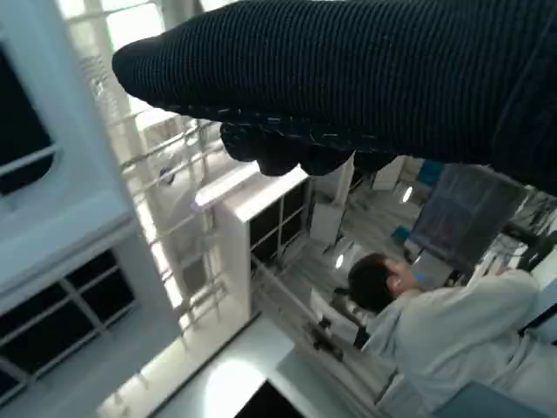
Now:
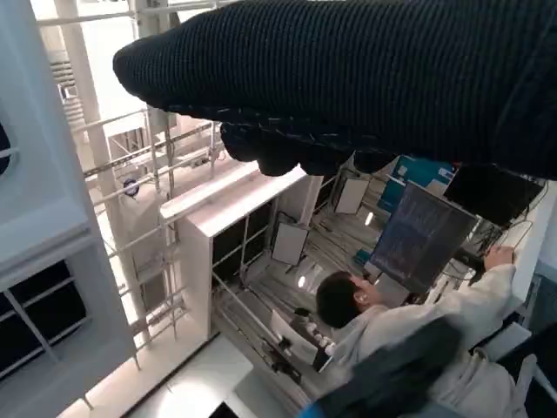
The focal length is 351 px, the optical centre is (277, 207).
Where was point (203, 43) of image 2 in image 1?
on the gripper
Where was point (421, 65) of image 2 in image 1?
on the gripper
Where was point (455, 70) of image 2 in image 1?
on the gripper
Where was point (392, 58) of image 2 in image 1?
on the gripper
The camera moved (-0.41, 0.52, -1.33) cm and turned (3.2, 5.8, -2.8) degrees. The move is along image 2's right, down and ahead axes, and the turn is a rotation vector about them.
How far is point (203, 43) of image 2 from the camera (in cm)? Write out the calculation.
Same point in image 1: it moves with the camera, so can't triangulate
Depth ≈ 7.4 cm
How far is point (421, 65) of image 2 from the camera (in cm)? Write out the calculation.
Same point in image 1: it moves with the camera, so can't triangulate
Depth ≈ 5.6 cm
